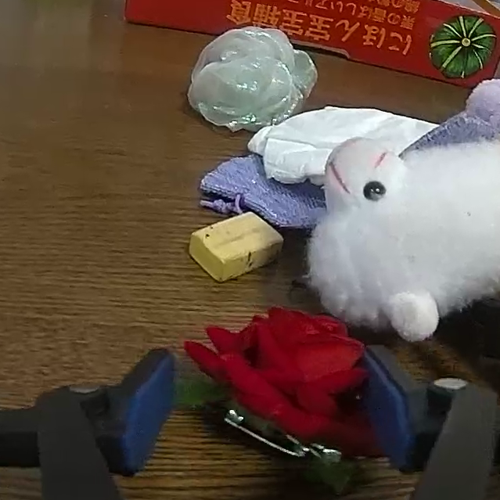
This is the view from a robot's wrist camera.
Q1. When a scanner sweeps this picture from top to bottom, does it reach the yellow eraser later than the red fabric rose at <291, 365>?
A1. no

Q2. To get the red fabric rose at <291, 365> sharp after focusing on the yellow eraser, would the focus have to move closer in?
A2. yes

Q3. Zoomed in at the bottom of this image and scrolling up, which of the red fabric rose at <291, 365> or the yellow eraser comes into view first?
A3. the red fabric rose

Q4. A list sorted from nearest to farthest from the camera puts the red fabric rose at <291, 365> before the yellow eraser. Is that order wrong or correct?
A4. correct

